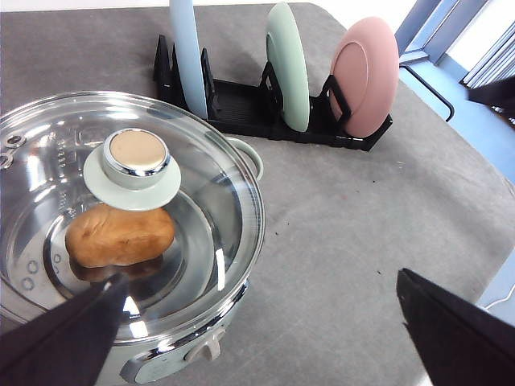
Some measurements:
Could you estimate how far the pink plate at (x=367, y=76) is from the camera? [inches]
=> It's roughly 22.4 in from the lens.
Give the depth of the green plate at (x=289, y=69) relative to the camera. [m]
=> The camera is 0.510 m from the green plate at (x=289, y=69).
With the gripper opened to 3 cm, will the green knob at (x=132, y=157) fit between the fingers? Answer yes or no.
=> No
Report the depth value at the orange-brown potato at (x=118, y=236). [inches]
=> 12.9 in.
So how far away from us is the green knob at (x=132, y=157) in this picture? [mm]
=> About 263 mm from the camera.
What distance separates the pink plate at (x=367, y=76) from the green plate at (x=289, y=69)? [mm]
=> Roughly 138 mm.
